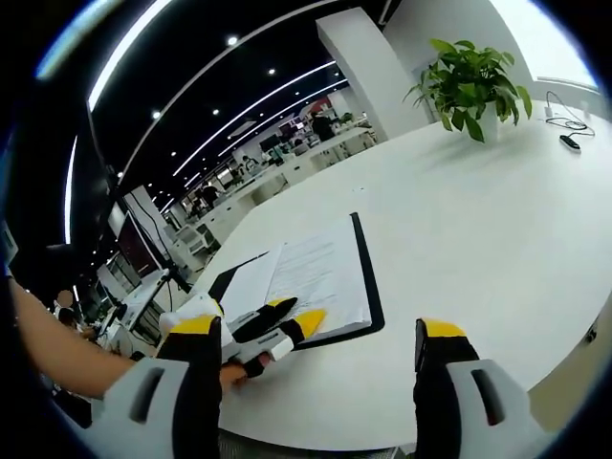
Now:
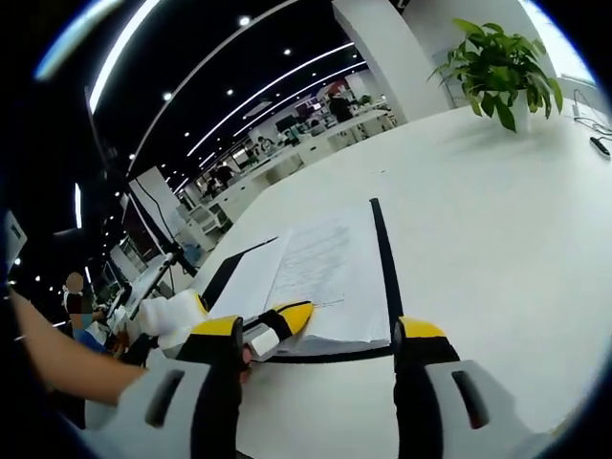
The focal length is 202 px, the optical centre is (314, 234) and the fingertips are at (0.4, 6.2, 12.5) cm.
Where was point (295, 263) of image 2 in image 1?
[287, 272]
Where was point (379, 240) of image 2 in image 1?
[359, 250]
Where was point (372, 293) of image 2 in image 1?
[355, 294]
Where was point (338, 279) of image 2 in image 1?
[326, 283]
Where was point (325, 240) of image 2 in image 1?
[313, 251]
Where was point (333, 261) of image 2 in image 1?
[321, 269]
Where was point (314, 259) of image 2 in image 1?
[304, 267]
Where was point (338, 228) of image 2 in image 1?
[323, 241]
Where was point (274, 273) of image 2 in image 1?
[269, 281]
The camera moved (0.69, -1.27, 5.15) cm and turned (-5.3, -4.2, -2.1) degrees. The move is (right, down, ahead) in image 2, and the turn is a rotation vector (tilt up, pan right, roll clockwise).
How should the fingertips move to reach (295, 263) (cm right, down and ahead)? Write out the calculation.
Match in image 1: (287, 272)
Lens distortion: too large to triangulate
Depth ≈ 35.0 cm
Right of the camera = (x - centre x) * depth / focal length = (295 - 314) * 35.0 / 202 = -3.3 cm
Down from the camera = (y - centre y) * depth / focal length = (263 - 234) * 35.0 / 202 = 5.0 cm
Offset = (right, down, depth) - fingertips = (-3.3, 5.0, 35.0) - (0.4, 6.2, 12.5) = (-3.7, -1.2, 22.5) cm
Would the fingertips close on that exact spot? no
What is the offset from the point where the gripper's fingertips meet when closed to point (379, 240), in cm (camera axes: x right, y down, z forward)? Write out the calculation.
Match in image 1: (359, 250)
Lens distortion: small
Corrected for the turn = (359, 250) rotated by (5.3, 4.2, 2.1) degrees = (374, 233)
Parallax in y = 233 - 240 = -7 px, too small to triangulate
Depth ≈ 29.6 cm
Right of the camera ≈ 9.9 cm
Down from the camera ≈ 0.9 cm
Offset = (right, down, depth) - fingertips = (9.9, 0.9, 29.6) - (0.4, 6.2, 12.5) = (9.5, -5.3, 17.1) cm
Would the fingertips close on that exact spot? no
